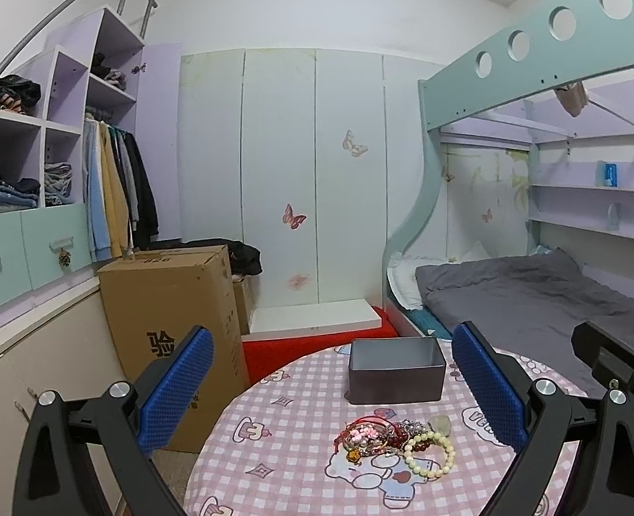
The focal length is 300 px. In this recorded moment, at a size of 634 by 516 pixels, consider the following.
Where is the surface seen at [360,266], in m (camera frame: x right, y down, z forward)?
(0.242, 0.048, 1.675)

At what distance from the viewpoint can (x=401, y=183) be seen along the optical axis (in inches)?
62.93

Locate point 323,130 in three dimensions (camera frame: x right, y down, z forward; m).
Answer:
(0.031, -0.675, 1.496)

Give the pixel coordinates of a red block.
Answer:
(317,345)

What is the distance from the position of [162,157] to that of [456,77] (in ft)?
4.976

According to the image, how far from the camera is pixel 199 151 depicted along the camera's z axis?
144.1cm

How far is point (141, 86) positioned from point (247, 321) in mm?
1371

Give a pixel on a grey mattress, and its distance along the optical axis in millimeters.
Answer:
[540, 297], 1091 millimeters

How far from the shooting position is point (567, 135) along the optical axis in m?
1.220

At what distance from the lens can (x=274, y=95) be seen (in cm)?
142.6

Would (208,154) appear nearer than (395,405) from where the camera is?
No

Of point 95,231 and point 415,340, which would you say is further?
point 95,231

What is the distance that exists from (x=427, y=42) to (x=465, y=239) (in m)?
1.305

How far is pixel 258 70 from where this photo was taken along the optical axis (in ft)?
4.540

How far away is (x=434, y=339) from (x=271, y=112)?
140.7 centimetres

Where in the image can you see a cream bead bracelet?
(429, 454)

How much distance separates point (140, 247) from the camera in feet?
4.100

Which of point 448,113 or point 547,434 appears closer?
point 547,434

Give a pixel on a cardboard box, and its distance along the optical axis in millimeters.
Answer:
(172, 326), 889 millimeters

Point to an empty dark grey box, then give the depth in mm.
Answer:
[397, 369], 388 mm

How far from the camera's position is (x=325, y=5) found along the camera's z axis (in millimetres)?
1335

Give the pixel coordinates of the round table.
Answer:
(283, 500)

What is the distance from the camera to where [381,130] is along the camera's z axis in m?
1.525
